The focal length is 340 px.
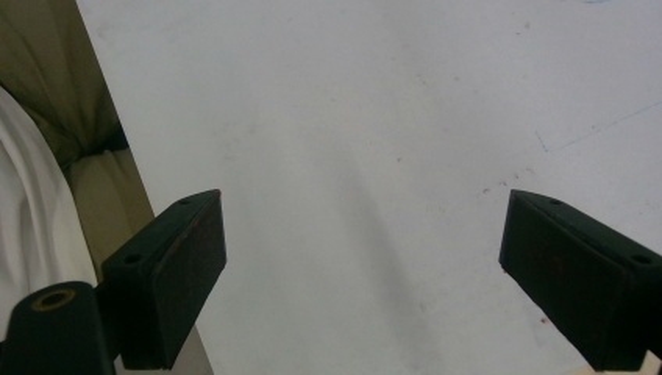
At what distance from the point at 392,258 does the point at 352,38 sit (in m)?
0.147

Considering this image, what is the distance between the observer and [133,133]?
23.6 centimetres

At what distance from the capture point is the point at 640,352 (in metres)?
0.065

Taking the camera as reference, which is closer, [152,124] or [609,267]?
[609,267]

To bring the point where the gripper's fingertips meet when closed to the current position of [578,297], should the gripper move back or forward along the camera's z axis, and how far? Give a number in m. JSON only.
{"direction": "back", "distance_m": 0.041}

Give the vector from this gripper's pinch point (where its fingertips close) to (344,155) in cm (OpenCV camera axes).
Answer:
(0.0, -2.7, 10.7)

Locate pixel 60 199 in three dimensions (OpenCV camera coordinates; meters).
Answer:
(-0.255, 0.012, 0.317)

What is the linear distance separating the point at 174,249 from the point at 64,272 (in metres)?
0.319

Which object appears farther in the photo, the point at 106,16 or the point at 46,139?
the point at 46,139

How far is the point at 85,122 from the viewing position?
399 millimetres

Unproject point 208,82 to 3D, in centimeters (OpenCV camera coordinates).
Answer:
(-8.4, -7.2, 23.4)

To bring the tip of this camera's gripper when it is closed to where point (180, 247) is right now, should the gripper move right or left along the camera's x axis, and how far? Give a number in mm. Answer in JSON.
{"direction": "left", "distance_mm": 41}

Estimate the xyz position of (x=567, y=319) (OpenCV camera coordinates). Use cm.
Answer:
(5.3, 3.0, 7.5)

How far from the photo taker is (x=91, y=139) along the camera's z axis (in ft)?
1.360

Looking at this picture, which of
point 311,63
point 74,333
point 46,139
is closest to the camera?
point 74,333

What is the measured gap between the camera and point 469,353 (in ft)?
0.656

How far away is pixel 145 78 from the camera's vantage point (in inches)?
9.39

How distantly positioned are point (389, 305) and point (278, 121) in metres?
0.137

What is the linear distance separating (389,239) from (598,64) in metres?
0.170

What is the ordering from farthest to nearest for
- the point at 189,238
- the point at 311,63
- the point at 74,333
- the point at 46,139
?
the point at 46,139 > the point at 311,63 > the point at 189,238 > the point at 74,333

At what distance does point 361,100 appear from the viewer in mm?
222

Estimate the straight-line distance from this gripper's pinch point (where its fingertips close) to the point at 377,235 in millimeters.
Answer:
105

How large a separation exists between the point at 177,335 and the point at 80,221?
1.067 ft

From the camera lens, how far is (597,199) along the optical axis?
0.663 feet

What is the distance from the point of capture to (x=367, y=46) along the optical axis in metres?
0.225

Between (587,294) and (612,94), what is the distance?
0.200 meters
